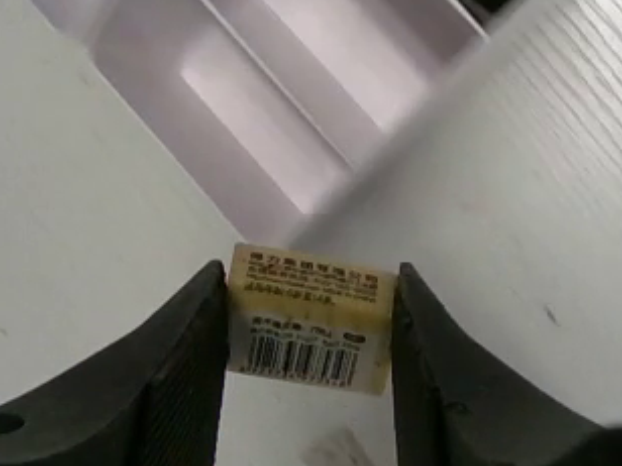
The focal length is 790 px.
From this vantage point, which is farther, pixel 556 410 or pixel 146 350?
pixel 146 350

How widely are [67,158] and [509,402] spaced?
0.963ft

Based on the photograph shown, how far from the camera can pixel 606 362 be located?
0.298 metres

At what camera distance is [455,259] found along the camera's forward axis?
308mm

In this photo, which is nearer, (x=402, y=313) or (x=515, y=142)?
(x=402, y=313)

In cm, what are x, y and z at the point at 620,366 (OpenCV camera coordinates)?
(11.8, 5.0, 29.7)

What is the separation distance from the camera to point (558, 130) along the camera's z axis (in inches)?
11.46

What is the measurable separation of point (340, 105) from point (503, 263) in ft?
0.289

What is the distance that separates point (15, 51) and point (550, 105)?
0.227 m

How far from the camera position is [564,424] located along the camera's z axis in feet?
0.252

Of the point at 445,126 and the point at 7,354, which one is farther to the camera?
the point at 7,354

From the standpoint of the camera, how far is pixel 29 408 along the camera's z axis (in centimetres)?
8.4

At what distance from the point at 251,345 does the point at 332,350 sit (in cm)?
1.5

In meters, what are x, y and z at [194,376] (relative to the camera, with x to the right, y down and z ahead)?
(-0.016, 0.020, 0.113)

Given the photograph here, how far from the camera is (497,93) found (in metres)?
0.295

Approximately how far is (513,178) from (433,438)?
0.226m

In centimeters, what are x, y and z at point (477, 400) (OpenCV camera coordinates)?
(1.8, 1.8, 8.5)

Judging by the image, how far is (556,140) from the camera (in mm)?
292

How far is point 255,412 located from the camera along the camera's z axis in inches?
13.31

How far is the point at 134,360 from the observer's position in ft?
0.325

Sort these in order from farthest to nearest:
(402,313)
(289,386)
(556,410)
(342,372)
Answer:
(289,386), (342,372), (402,313), (556,410)

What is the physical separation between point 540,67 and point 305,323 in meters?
0.187

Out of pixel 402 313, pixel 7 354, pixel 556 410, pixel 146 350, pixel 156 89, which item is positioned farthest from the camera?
pixel 7 354
